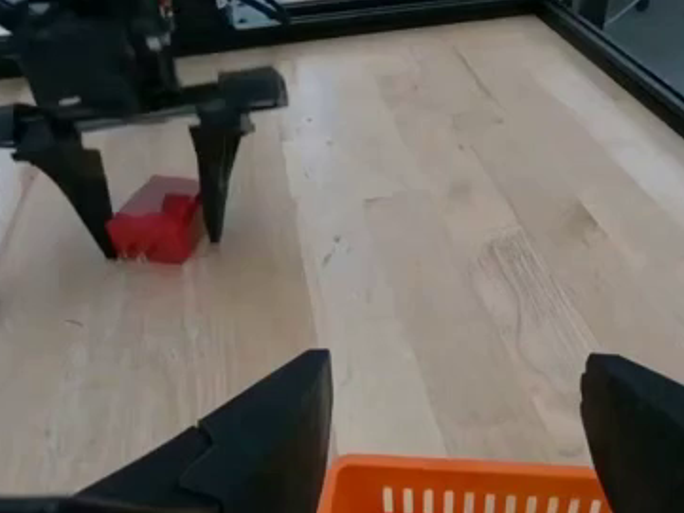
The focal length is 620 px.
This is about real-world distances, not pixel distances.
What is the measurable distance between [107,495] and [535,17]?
71.3 centimetres

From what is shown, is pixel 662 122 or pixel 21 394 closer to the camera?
pixel 21 394

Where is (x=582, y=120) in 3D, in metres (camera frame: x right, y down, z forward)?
(0.196, -0.111, 0.483)

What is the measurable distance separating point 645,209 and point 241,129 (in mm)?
261

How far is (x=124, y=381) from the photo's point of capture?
0.32m

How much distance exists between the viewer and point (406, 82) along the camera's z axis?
563 mm

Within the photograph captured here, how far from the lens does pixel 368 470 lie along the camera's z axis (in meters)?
0.20

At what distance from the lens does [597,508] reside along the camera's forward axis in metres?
0.20

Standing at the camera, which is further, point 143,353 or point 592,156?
point 592,156

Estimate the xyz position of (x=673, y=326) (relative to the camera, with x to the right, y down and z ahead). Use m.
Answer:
(0.175, 0.037, 0.307)

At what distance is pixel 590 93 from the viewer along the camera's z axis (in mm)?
517

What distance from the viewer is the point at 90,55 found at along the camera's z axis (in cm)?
32.4

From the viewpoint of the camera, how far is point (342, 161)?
46.5 centimetres

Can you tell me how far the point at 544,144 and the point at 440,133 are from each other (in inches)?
3.22

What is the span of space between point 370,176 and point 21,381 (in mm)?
251

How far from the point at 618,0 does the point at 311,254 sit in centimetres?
325.1

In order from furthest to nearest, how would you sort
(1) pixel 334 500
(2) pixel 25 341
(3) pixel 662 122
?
(3) pixel 662 122
(2) pixel 25 341
(1) pixel 334 500

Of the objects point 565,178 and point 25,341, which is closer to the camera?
point 25,341

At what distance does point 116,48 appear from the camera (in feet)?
1.06

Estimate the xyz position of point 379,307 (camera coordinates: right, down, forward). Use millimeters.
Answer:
(22, 29, 341)

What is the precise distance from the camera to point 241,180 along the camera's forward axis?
1.495 feet

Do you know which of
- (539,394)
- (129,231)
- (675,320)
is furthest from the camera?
(129,231)

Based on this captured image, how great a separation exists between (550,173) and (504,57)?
211mm
